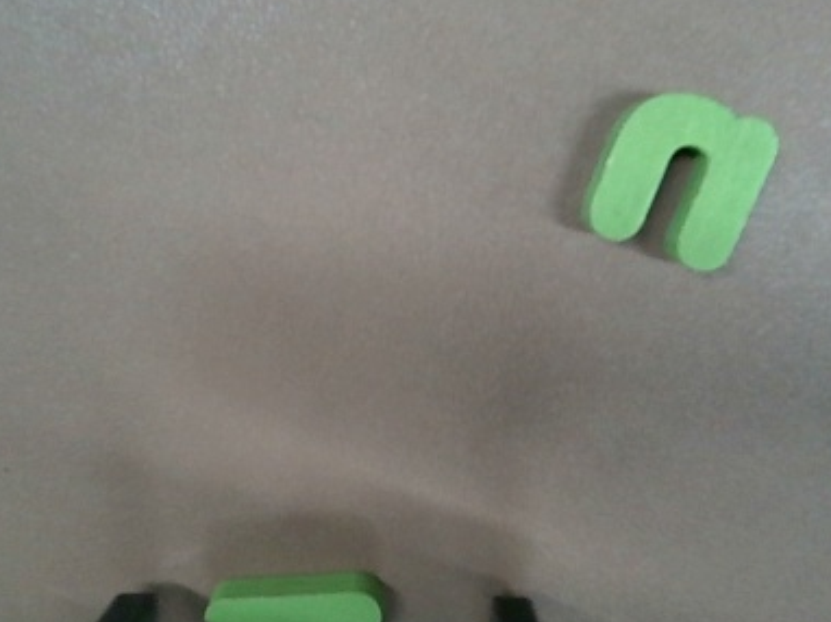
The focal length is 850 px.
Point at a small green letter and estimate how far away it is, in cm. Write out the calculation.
Location: (738, 146)
Opposite edges: (607, 148), (750, 205)
Span in the image = sqrt((750 - 607)^2 + (205 - 148)^2) = 154 px
Physical span ≈ 2.4 cm
Depth = focal length * physical span / span in the image = 850 * 2.4 / 154 = 13.2 cm
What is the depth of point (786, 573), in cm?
15.1
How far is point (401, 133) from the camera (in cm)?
13.6
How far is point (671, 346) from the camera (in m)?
0.142
